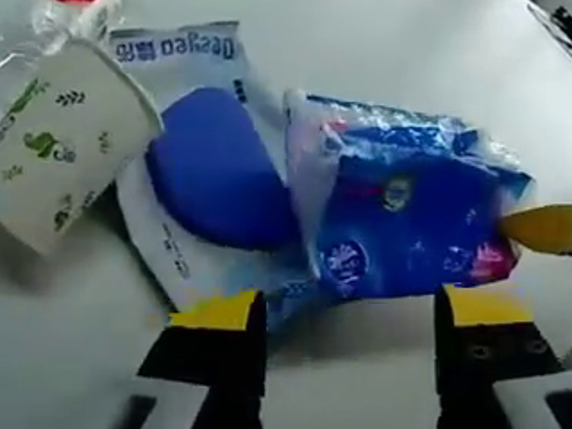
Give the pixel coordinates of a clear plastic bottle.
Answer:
(54, 13)

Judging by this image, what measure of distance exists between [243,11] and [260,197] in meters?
0.201

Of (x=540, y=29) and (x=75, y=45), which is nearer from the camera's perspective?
(x=75, y=45)

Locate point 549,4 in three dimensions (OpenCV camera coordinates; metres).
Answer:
(1.829, -1.394, 1.841)

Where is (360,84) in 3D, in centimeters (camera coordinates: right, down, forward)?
(6.7, -11.8, 32.5)

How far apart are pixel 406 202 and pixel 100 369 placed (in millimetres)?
165

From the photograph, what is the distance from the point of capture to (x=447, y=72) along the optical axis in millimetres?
419

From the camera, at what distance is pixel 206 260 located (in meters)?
0.189

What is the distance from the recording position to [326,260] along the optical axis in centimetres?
15.3

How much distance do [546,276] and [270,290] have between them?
278 mm

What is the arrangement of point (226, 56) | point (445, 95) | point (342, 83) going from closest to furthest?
point (226, 56), point (342, 83), point (445, 95)

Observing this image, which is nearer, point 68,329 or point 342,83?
point 68,329

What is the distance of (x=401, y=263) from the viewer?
0.543 feet

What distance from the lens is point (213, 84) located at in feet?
0.795

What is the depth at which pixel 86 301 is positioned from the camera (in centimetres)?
16.2

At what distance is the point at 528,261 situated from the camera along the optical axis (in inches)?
11.80

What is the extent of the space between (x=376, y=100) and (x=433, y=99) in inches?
3.63

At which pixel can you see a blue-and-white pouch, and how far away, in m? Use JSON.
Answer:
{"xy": [206, 168], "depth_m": 0.209}

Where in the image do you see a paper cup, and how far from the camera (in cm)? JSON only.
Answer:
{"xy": [54, 159], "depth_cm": 12.7}

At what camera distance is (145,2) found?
0.266 metres
